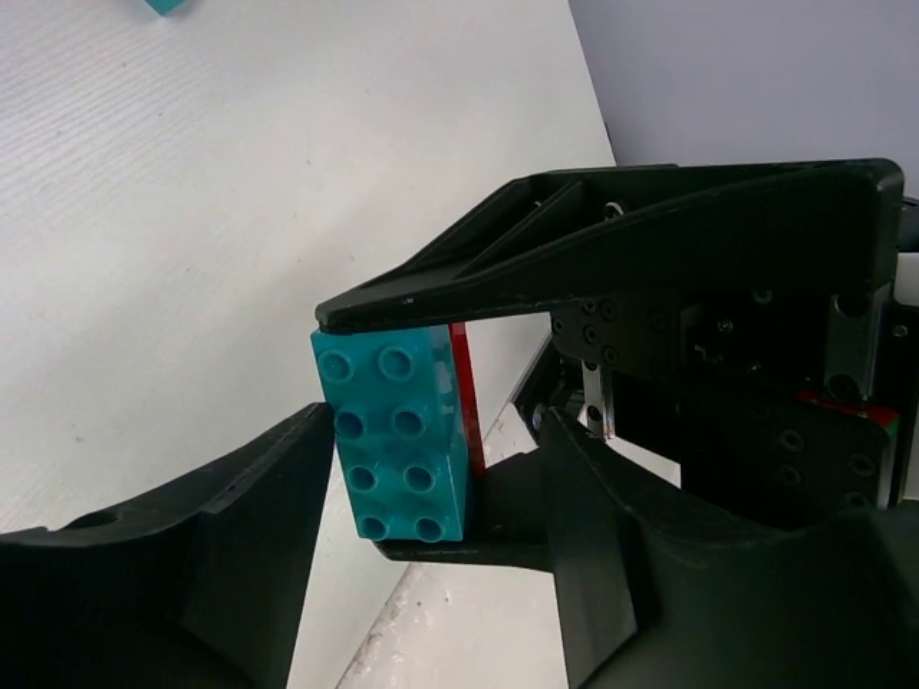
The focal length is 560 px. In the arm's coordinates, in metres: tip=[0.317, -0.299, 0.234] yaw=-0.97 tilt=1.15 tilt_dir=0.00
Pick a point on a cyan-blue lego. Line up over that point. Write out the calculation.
Cyan-blue lego: at (391, 391)
Where the gripper would land: (432, 416)
Gap right in the picture: about -0.013 m
Gap up in the picture: about 0.008 m
Picture right, in the arm's axes = (cos(yaw), sin(yaw)) = (cos(-0.97), sin(-0.97)) = (0.565, -0.825)
Picture up, in the arm's axes = (-sin(yaw), cos(yaw)) = (0.825, 0.565)
Move = gap right * picture right + gap up * picture up = -0.013 * (0.565, -0.825) + 0.008 * (0.825, 0.565) = (-0.001, 0.015) m
Goal = tip + move = (0.317, -0.299) + (-0.001, 0.015) = (0.316, -0.284) m
Distance to move = sqrt((-0.001)^2 + 0.015^2) = 0.015 m
Lined up before moving (within 0.02 m)? 0.015 < 0.02, so yes
